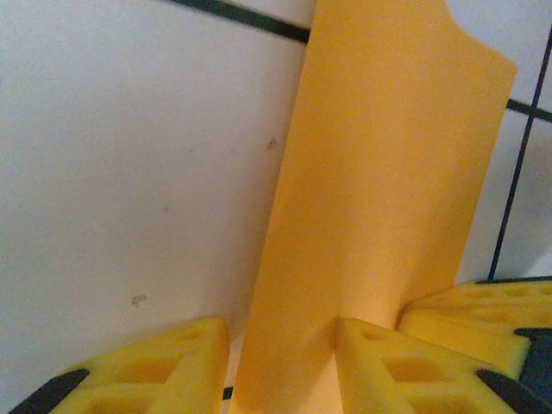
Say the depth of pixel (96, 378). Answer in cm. 6 centimetres
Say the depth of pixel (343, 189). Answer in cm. 10 centimetres
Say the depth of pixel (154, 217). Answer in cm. 8 centimetres
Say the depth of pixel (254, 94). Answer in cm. 8 centimetres
